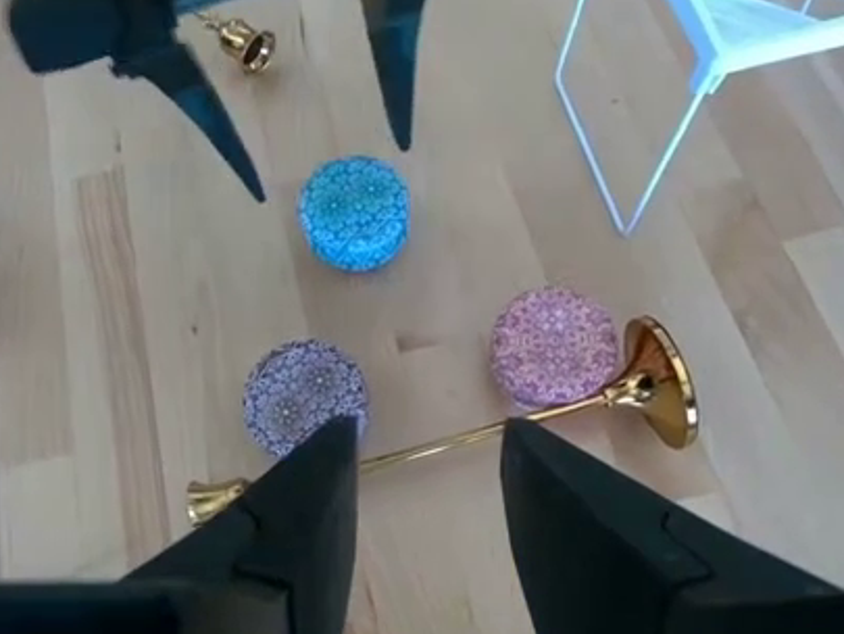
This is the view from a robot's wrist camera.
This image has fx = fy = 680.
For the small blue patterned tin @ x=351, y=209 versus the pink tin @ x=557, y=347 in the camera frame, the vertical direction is up.
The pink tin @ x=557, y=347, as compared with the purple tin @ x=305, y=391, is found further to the right in the image.
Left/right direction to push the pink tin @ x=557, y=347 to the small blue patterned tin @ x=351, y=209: left.
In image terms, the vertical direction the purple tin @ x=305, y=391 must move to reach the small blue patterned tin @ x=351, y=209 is up.
